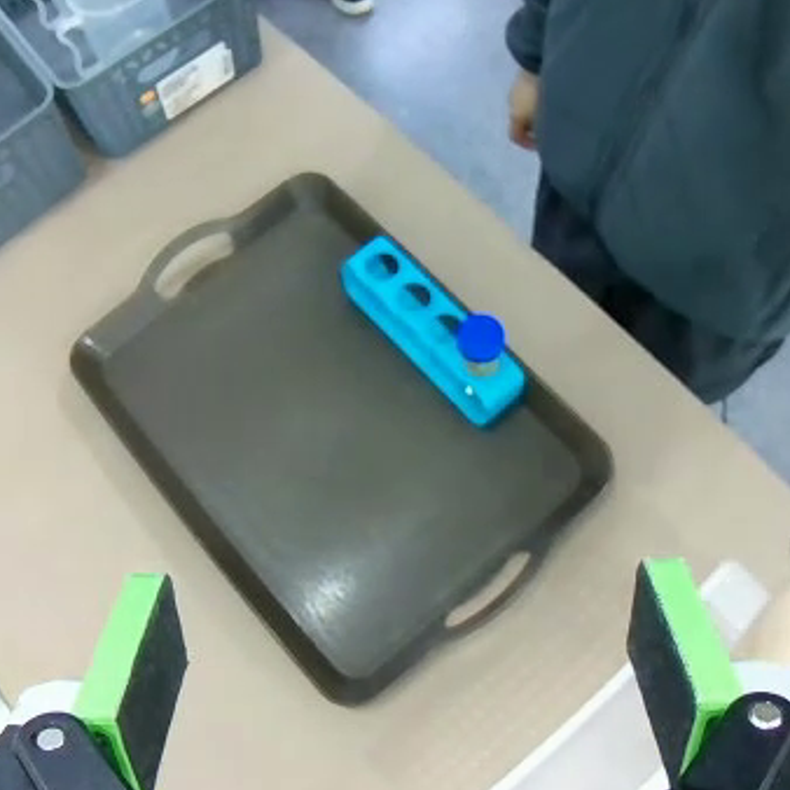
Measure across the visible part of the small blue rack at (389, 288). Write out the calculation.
True size ≈ 17.6 cm
Edge pixels: (355, 252), (508, 406)
Apparent size = √((508 − 355)² + (406 − 252)²) = 217 px
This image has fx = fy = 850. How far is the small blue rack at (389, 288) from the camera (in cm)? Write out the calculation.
Distance = focal length × true size ÷ apparent size = 850 × 17.6 ÷ 217 = 68.9 cm
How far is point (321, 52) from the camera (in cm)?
207.3
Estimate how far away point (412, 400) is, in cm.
69.3
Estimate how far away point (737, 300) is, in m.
0.668
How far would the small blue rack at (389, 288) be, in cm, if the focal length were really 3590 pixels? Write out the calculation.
Distance = focal length × true size ÷ apparent size = 3590 × 17.6 ÷ 217 = 291.2 cm
